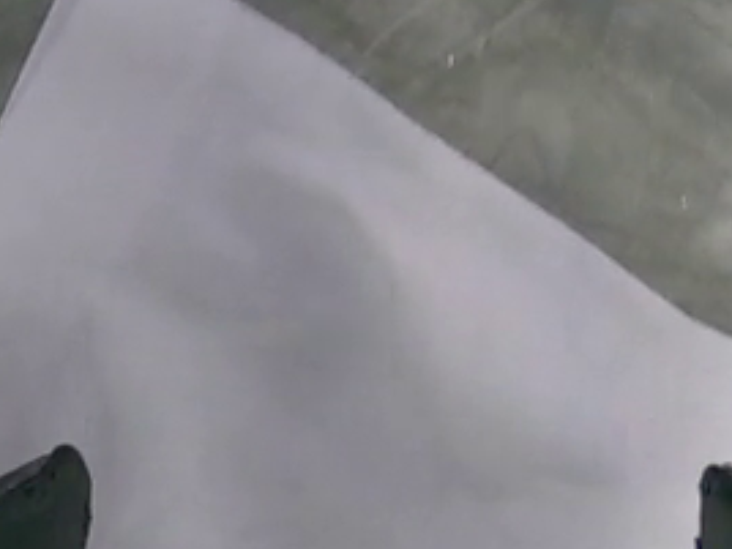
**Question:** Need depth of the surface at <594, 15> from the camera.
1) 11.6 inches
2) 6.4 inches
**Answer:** 2

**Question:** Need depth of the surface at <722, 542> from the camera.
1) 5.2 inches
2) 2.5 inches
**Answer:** 1

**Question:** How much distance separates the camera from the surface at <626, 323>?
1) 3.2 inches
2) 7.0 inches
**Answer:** 2

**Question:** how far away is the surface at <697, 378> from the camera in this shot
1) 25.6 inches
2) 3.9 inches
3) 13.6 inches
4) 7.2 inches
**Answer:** 4

